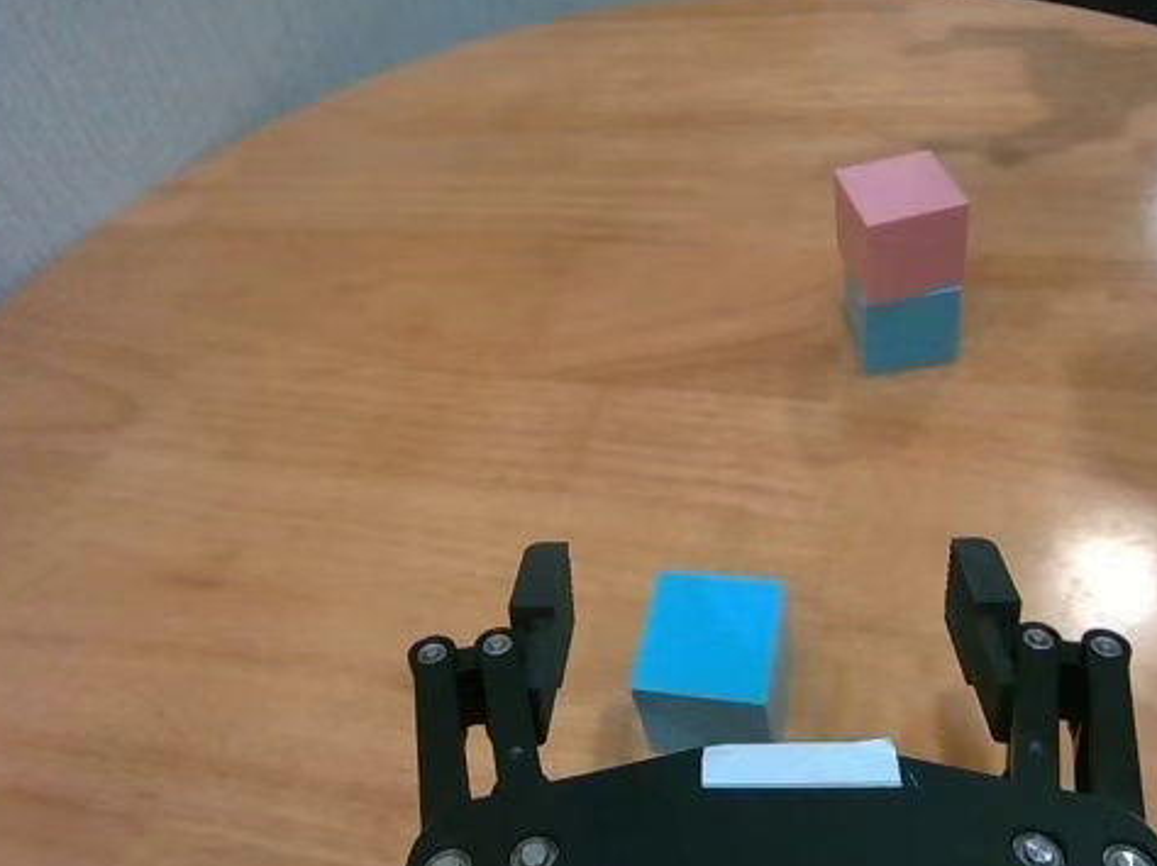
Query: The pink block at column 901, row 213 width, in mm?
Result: 39 mm.
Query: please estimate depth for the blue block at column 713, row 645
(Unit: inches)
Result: 8.2 in.
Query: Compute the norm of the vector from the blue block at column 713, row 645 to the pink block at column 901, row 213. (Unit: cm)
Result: 12.7 cm.
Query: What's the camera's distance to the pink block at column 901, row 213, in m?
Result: 0.265 m.
